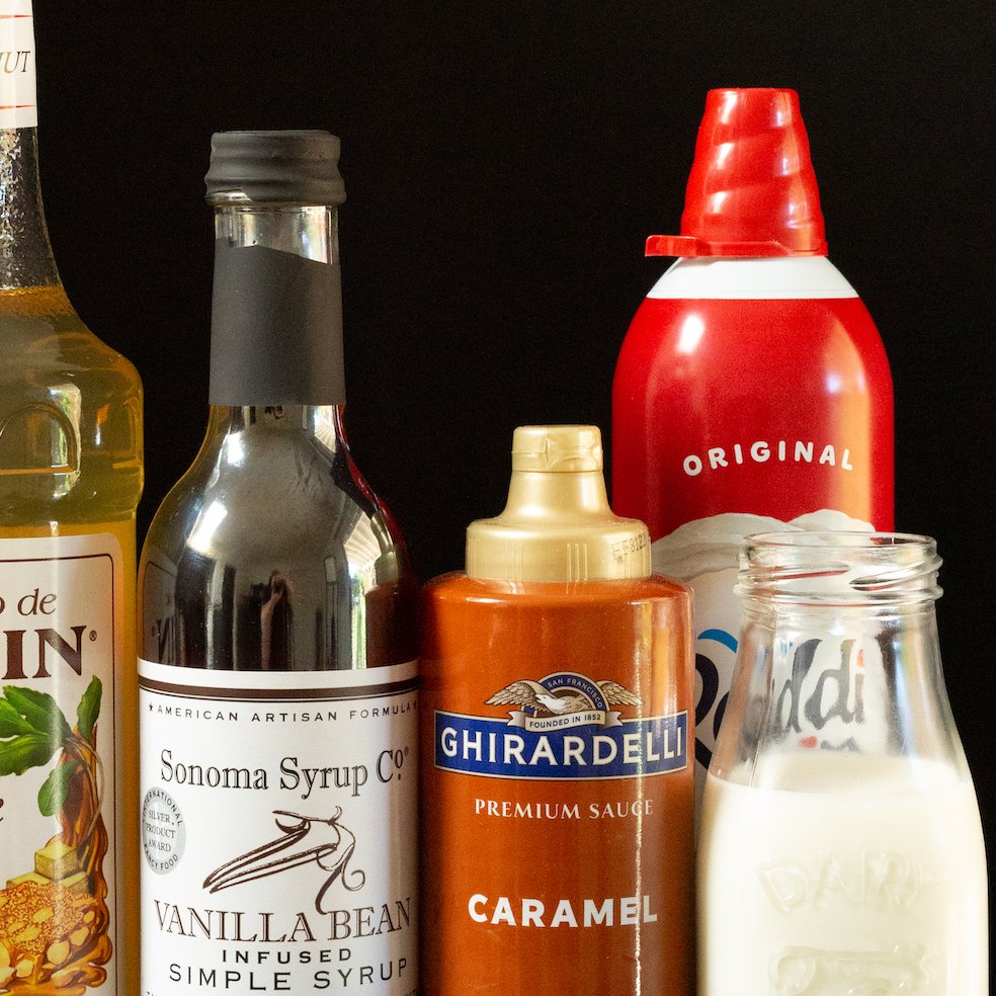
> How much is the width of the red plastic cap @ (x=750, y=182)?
Approximately 4.1 cm
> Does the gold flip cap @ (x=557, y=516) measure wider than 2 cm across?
Yes
